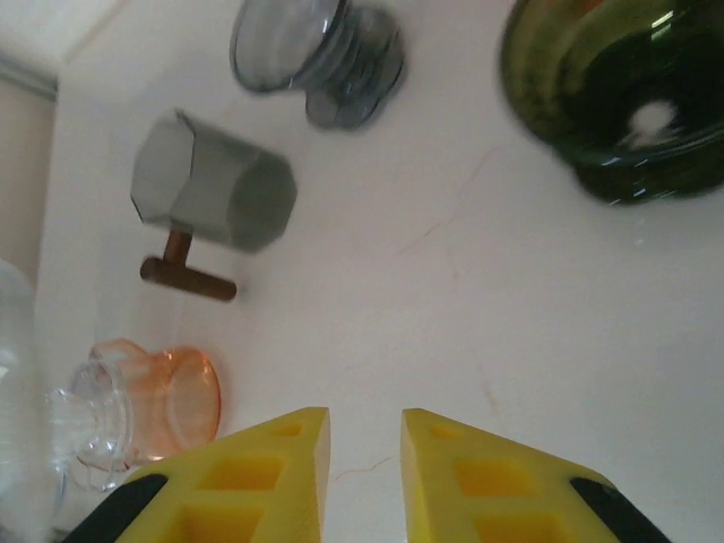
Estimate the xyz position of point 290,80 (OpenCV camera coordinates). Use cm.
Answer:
(-4.3, -11.8, 27.4)

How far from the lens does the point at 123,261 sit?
520mm

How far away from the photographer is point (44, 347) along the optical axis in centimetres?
61.4

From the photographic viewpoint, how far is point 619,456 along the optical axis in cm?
21.0

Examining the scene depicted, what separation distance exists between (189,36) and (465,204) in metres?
0.426

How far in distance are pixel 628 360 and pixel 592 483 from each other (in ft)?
0.595

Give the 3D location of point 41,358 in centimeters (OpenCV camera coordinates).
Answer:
(-44.6, 12.1, 61.5)

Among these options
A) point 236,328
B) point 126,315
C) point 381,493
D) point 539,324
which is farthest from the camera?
point 126,315

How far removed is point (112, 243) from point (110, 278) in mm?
44

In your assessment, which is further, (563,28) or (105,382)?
(105,382)

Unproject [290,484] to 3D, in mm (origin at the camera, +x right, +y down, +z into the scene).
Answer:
(-10, 30, 62)

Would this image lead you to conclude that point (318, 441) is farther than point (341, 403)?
No

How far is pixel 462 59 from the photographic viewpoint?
0.296 m

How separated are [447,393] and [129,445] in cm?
22.0

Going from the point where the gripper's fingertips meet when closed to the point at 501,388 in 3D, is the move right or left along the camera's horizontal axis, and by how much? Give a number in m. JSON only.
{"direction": "right", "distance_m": 0.078}

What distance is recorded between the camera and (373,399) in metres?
0.294

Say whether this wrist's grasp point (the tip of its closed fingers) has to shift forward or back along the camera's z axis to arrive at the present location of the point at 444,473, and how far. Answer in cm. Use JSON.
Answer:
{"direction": "back", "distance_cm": 2.9}

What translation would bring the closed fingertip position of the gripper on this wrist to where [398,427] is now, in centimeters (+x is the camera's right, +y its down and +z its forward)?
(2.3, 6.5, 18.7)

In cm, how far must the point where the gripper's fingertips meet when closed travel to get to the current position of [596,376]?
17.4

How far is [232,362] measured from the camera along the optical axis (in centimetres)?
38.2

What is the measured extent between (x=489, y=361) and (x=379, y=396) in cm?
7.8

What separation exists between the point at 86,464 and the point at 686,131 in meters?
0.390

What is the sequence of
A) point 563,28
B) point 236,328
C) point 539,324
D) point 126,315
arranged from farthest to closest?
point 126,315, point 236,328, point 539,324, point 563,28

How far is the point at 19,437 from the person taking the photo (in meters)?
0.253

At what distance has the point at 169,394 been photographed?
0.388 metres

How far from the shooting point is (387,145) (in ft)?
1.054

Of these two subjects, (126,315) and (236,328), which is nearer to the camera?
(236,328)
